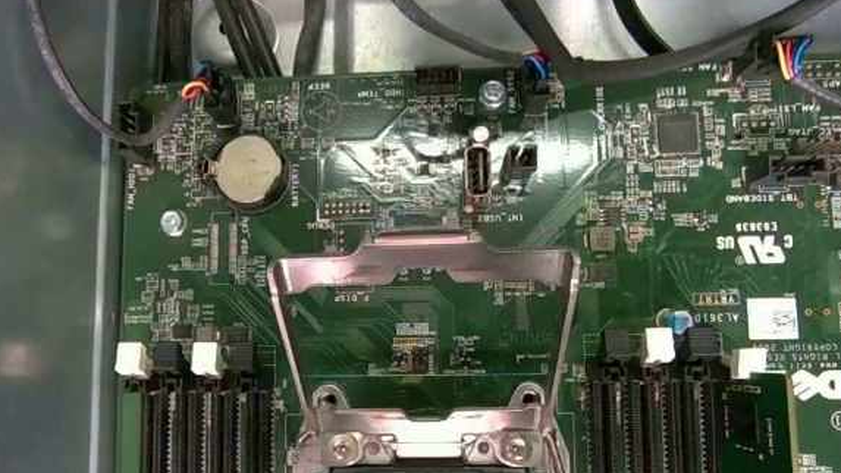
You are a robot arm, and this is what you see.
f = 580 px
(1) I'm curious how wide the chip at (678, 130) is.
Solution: ~11 millimeters
